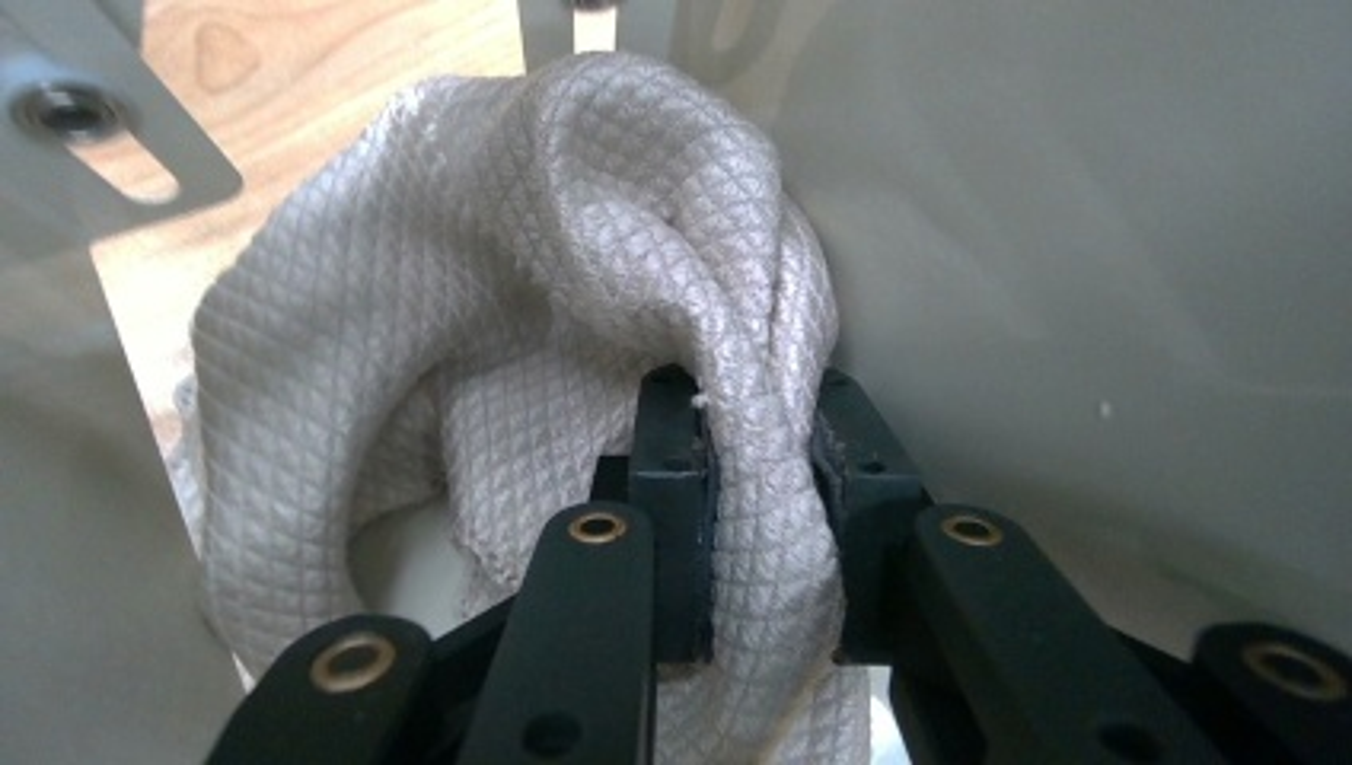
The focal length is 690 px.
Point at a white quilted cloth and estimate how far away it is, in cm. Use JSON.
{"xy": [546, 240], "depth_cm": 9.6}
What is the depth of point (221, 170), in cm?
12.4
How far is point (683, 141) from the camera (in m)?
0.095
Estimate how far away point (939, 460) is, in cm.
11.1
